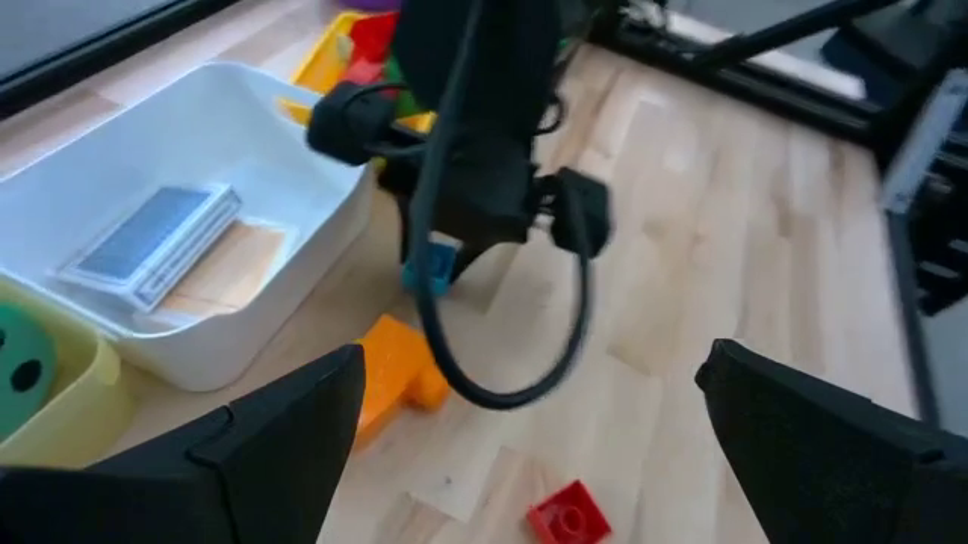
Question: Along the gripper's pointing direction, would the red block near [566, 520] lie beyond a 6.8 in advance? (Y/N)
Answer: N

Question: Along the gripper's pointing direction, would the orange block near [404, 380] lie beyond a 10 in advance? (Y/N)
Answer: N

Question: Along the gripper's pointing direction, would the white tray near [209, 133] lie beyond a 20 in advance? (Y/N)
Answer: N

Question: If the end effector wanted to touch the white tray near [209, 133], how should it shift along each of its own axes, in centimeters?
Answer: The hand-frame displacement from the fingertips to the white tray near [209, 133] is 21.5 cm left, 3.2 cm up and 27.2 cm forward.

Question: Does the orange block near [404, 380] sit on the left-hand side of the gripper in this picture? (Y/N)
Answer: Y

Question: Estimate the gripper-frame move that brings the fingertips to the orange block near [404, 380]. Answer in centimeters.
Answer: Go 5.8 cm left, 9.3 cm down and 14.2 cm forward.

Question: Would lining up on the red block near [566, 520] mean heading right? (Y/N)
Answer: Y

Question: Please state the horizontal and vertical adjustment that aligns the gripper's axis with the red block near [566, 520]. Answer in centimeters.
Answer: The in-plane displacement from the gripper axis to the red block near [566, 520] amounts to 3.1 cm right and 15.6 cm down.

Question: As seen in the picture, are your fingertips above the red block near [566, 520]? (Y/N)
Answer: Y.

